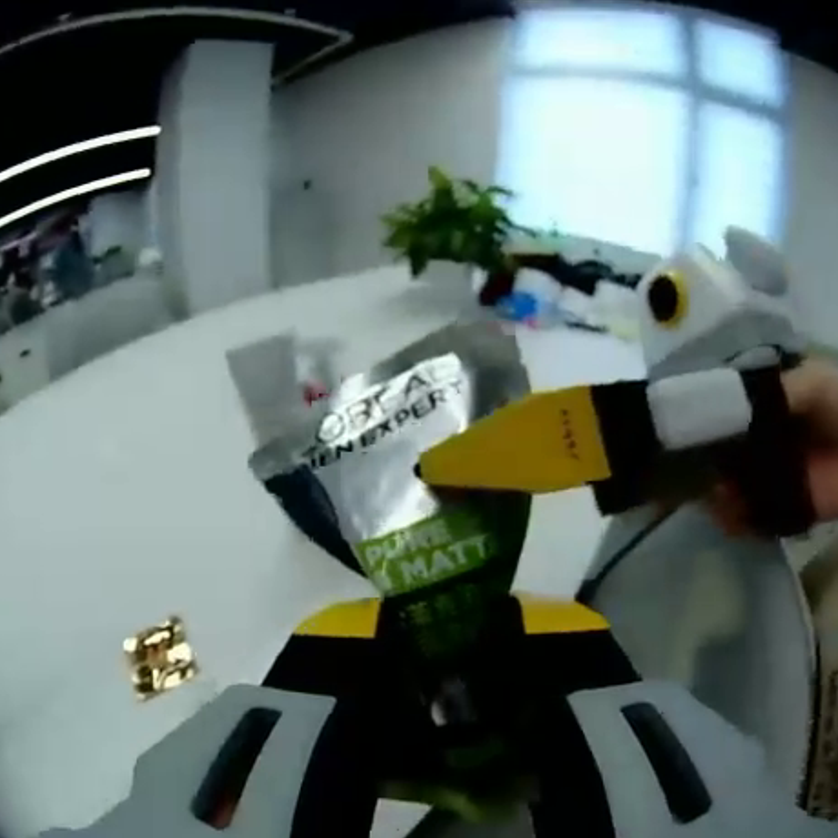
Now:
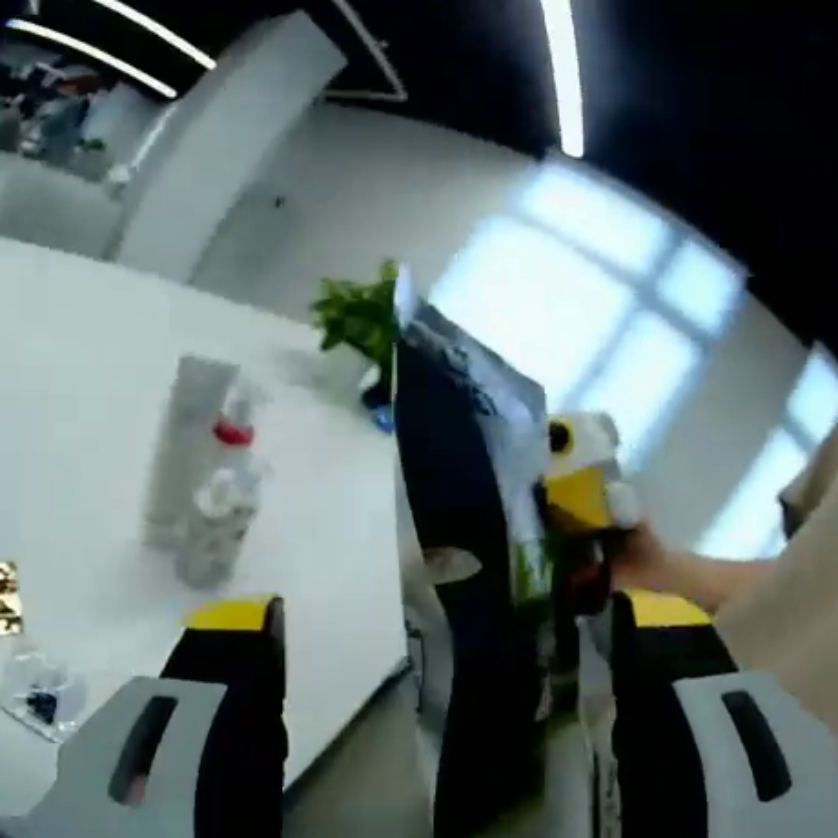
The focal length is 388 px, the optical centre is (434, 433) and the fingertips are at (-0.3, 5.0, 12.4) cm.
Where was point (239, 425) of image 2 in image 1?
[328, 382]
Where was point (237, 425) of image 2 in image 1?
[326, 383]
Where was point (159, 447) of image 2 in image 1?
[256, 446]
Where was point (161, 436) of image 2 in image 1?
[252, 435]
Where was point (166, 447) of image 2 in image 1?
[258, 443]
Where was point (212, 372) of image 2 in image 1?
[266, 353]
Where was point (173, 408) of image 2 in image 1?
[248, 404]
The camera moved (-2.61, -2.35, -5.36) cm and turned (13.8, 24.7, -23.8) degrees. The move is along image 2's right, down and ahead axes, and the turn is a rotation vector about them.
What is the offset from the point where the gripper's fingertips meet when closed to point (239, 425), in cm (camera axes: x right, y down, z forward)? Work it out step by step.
Match in image 1: (328, 382)
Lens distortion: too large to triangulate
Depth ~ 30.6 cm
Right of the camera ~ -17.0 cm
Down from the camera ~ -0.7 cm
Offset = (right, down, depth) - fingertips = (-17.0, -0.7, 30.6) - (-0.3, 5.0, 12.4) = (-16.7, -5.7, 18.2) cm
Would the fingertips close on that exact spot? no
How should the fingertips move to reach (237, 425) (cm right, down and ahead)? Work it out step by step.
Match in image 1: (326, 383)
Lens distortion: too large to triangulate
Depth ~ 30.5 cm
Right of the camera ~ -17.1 cm
Down from the camera ~ -0.7 cm
Offset = (right, down, depth) - fingertips = (-17.1, -0.7, 30.5) - (-0.3, 5.0, 12.4) = (-16.8, -5.7, 18.1) cm
Would the fingertips close on that exact spot? no
